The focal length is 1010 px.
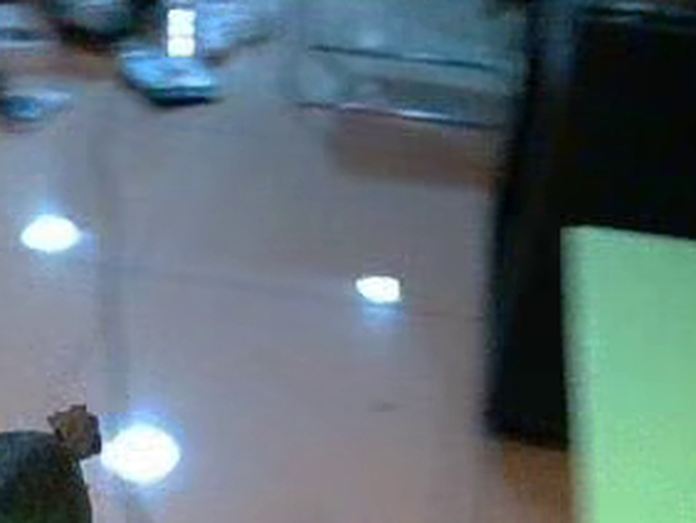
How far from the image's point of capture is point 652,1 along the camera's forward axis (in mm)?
933

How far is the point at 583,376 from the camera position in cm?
47.2

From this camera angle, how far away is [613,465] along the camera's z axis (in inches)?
16.29

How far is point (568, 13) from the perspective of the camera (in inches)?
36.76

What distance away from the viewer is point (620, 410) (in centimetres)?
44.8

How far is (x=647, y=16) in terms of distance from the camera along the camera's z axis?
903 millimetres

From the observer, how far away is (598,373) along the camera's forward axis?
47.3cm
